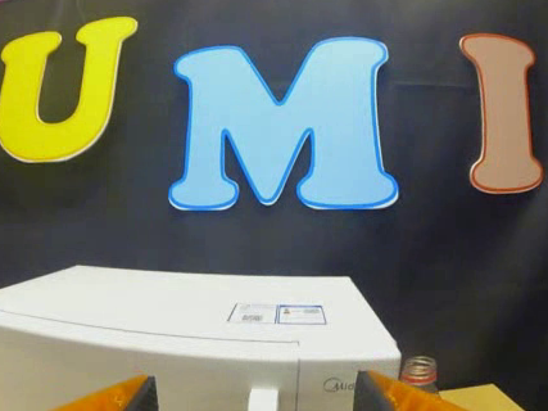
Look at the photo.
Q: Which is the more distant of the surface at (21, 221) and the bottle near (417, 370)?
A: the surface at (21, 221)
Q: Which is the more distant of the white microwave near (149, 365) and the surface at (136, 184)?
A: the surface at (136, 184)
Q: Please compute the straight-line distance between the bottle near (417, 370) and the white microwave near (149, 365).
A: 0.204 metres
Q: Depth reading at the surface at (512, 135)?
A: 0.582 metres
